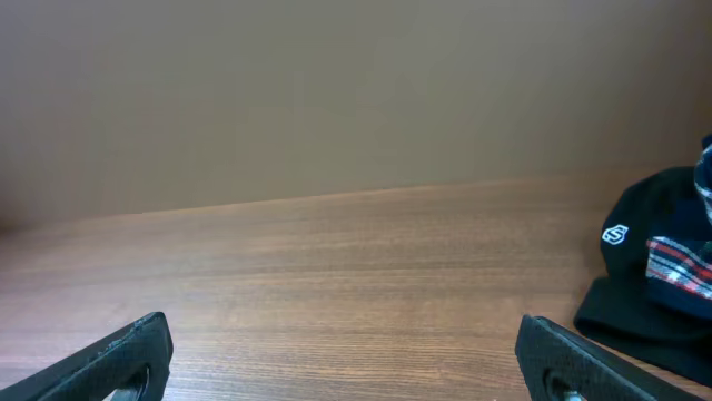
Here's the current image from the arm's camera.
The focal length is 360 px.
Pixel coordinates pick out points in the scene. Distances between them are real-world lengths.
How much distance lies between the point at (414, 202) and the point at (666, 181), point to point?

Close to 30.5 centimetres.

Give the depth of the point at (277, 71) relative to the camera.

The depth is 55.8 centimetres.

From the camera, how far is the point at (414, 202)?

About 56.6 centimetres from the camera.

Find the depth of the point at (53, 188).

Roughly 75.6 centimetres from the viewpoint.

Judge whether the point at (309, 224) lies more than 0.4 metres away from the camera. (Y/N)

Y.

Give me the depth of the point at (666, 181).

It's 33.9 centimetres away.

